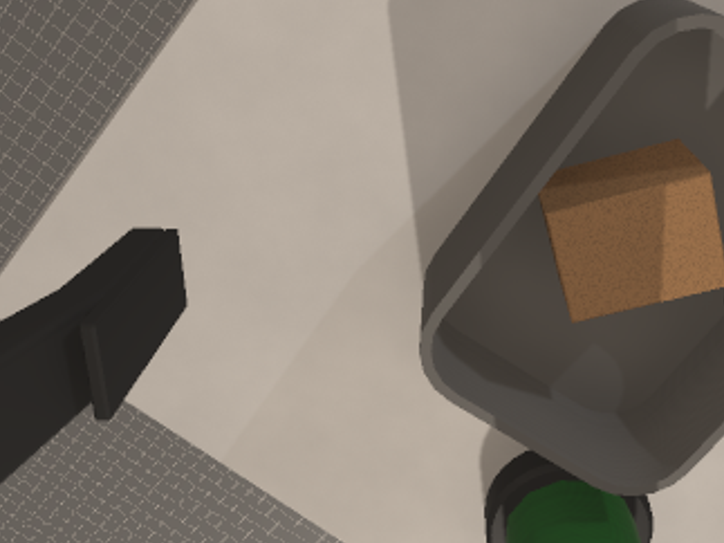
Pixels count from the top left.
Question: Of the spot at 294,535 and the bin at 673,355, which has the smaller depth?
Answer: bin at 673,355

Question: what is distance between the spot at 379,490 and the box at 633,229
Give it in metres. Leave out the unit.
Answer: 0.216

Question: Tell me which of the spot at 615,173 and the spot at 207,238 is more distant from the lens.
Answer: spot at 207,238

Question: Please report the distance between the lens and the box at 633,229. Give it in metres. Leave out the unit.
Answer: 0.342

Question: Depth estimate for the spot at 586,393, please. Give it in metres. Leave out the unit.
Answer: 0.436

